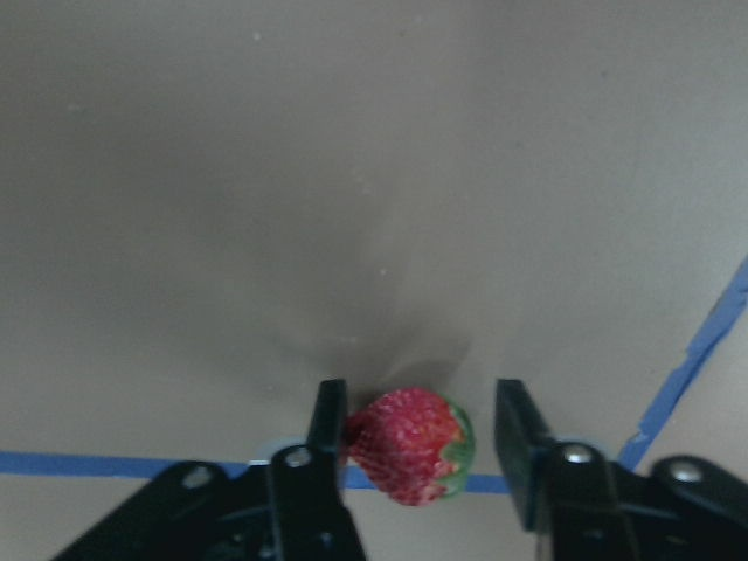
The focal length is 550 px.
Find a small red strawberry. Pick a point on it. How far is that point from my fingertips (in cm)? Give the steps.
Where the fingertips would meet: at (422, 411), depth ~ 15.9 cm
Small red strawberry: at (411, 441), depth ~ 14.7 cm
Forward = object depth - fingertip depth = 14.7 - 15.9 = -1.2 cm
Right of the fingertips ~ -0.4 cm
Down from the fingertips ~ 0.5 cm
Straight-line distance = sqrt(forward**2 + right**2 + down**2) = sqrt((-1.2)**2 + (-0.4)**2 + 0.5**2) = 1.4 cm
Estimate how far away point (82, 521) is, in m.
0.185
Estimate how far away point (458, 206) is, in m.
0.132
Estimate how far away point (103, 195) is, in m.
0.122
